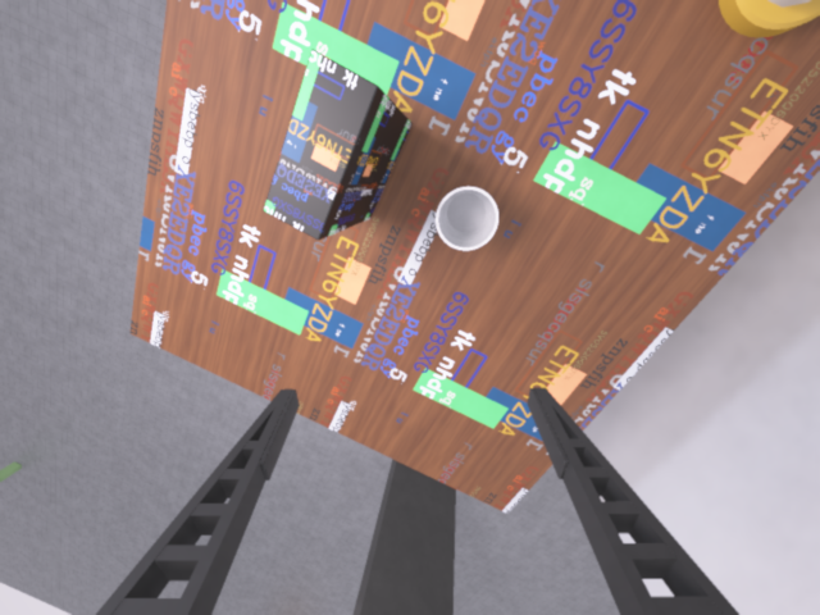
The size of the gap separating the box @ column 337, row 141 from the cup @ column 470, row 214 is 2.6 in.
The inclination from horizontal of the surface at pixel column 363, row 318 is 0°.
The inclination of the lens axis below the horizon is 67°.
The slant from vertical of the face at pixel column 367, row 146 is 0°.
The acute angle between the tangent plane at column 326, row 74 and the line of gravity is 90°.
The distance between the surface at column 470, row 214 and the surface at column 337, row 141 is 7.4 in.
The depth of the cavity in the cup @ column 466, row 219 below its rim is 2.6 in.
